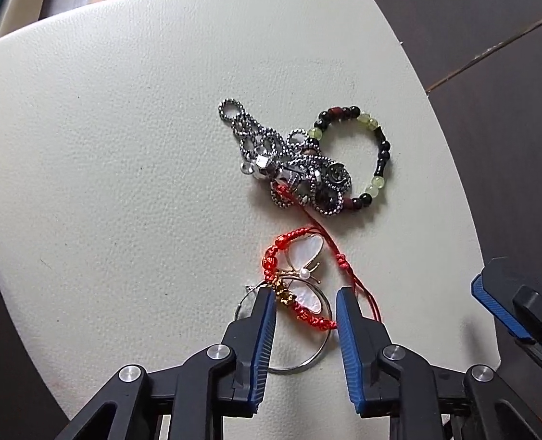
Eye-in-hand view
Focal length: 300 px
Could you work out the distance between the white butterfly charm at (x=302, y=270) and the surface at (x=532, y=161)? No need to be exact.
=> 0.50 m or so.
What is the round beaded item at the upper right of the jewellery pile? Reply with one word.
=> Bracelet
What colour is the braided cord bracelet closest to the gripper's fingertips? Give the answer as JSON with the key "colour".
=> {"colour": "red"}
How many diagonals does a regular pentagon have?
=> A regular pentagon has five diagonals.
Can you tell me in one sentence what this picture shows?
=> A black gripper reaches over a pale tabletop where a small pile of jewellery lies, including beaded and braided bracelets, a silvery chain and a thin metal hoop.
